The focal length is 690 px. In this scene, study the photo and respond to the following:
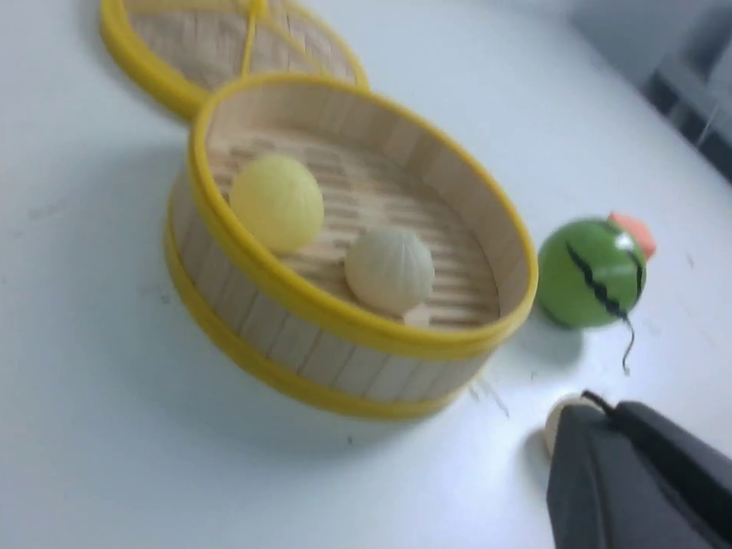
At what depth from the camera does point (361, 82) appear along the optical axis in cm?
60.4

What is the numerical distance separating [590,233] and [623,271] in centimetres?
3.5

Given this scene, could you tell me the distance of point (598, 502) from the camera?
0.091 metres

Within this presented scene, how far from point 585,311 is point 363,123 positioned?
8.01 inches

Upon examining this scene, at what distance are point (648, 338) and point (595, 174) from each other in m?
0.257

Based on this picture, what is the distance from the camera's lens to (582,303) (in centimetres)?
48.3

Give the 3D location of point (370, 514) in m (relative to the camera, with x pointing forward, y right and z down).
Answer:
(0.332, 0.002, 0.116)

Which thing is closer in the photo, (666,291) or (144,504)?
(144,504)

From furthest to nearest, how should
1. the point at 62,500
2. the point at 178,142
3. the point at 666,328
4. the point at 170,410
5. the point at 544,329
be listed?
the point at 666,328, the point at 544,329, the point at 178,142, the point at 170,410, the point at 62,500

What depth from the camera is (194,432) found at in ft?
1.046

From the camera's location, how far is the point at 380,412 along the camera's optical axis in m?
0.370

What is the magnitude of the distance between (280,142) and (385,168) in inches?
3.16

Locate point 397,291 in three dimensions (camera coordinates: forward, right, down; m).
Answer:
(0.371, 0.017, 0.009)

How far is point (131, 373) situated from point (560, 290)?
0.972 ft

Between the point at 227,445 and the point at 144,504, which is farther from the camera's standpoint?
the point at 227,445

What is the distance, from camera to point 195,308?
1.189 feet

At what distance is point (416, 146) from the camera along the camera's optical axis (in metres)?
0.490

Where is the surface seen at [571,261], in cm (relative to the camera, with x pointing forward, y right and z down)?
(47.8, 14.0, -0.9)

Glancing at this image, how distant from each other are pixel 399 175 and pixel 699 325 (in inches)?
12.98

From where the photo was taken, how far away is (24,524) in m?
0.258

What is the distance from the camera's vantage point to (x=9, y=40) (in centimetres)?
45.1

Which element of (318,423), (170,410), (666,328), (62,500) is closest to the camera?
(62,500)
